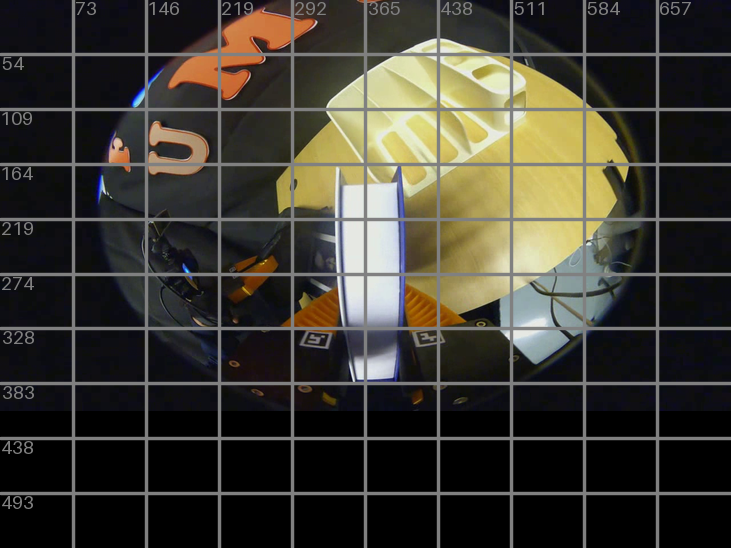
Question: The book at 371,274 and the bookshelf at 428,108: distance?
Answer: about 46.0 cm

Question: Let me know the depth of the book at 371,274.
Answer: about 8.6 cm

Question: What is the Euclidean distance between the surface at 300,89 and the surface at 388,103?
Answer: about 29.7 cm

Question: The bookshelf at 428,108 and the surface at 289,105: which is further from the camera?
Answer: the surface at 289,105

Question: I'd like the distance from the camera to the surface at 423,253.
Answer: about 33.4 cm

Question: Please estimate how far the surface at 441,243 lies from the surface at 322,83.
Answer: about 60.2 cm

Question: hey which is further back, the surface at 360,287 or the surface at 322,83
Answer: the surface at 322,83

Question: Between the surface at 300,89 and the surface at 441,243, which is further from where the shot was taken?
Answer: the surface at 300,89

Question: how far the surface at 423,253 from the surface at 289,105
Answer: about 61.3 cm

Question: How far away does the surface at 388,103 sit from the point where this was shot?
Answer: about 35.7 cm

